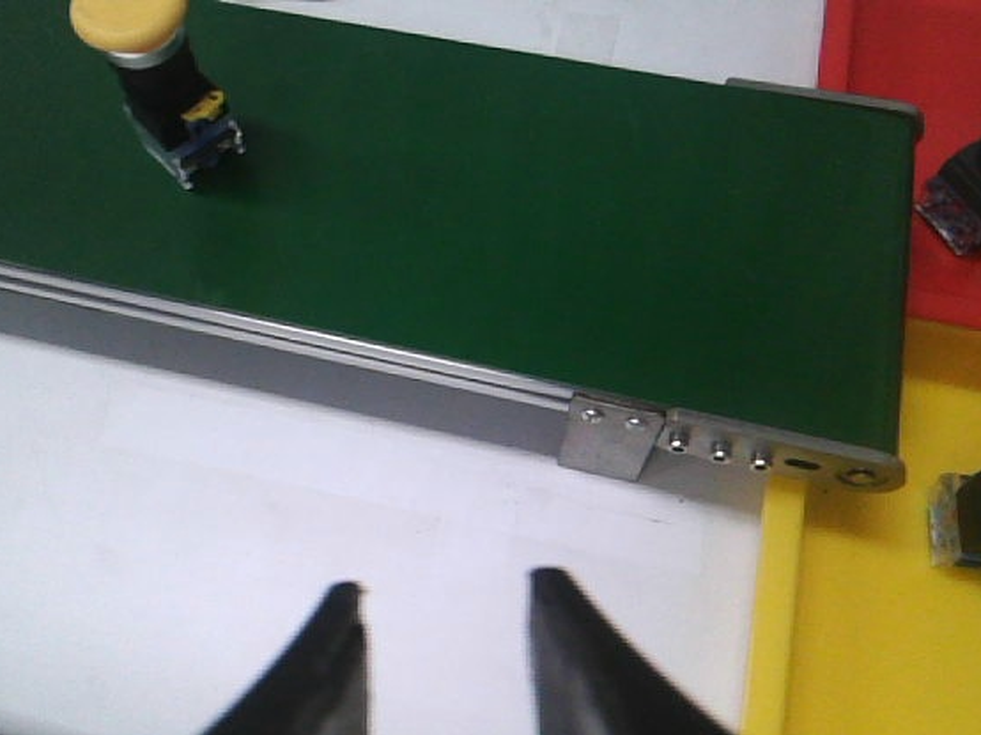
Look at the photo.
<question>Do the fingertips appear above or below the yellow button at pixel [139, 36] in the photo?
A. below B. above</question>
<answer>A.</answer>
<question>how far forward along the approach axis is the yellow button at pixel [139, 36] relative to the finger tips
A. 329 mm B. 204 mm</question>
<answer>B.</answer>
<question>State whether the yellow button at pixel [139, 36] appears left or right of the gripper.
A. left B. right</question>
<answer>A.</answer>
